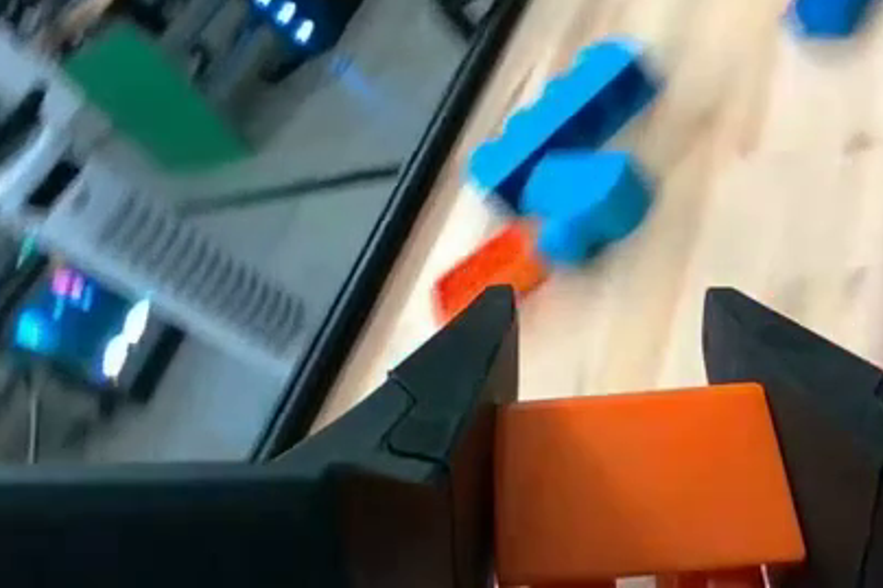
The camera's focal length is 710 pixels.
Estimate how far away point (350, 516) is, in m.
0.041
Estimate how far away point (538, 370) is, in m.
0.362
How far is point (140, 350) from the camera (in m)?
2.471
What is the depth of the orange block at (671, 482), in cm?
7.9
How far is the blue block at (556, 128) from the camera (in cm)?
42.9
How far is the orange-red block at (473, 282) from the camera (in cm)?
41.6
